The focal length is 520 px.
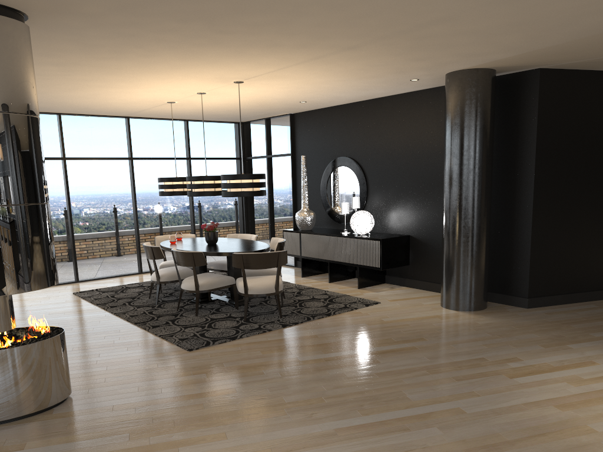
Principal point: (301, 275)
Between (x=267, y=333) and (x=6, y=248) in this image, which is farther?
(x=267, y=333)

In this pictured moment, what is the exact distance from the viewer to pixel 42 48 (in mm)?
4347

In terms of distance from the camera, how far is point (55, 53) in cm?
453

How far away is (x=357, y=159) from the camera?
8051mm

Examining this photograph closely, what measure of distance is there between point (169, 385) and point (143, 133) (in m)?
6.22

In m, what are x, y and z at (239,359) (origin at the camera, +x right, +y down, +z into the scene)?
(-0.57, 0.77, 4.73)

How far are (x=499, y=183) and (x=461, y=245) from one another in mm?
958

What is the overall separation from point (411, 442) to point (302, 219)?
570cm

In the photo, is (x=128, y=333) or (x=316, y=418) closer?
(x=316, y=418)

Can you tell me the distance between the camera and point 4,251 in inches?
135

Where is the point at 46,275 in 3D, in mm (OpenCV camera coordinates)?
(-1801, 0, 3676)

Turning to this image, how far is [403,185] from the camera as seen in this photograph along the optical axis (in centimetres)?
743

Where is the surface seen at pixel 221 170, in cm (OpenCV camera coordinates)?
(-157, -205, 1015)

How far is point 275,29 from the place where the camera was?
398cm

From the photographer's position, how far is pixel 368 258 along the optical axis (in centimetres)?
733

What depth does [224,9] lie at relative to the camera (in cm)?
349

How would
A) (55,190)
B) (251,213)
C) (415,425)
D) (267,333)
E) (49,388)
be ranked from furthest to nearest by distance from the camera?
(251,213)
(55,190)
(267,333)
(49,388)
(415,425)

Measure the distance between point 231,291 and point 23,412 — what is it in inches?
133

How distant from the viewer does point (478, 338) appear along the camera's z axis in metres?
5.16

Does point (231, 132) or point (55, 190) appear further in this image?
point (231, 132)

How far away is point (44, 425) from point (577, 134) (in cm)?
614

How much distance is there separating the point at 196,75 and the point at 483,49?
9.63 ft

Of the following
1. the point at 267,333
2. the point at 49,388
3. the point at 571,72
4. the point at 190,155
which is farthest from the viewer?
the point at 190,155
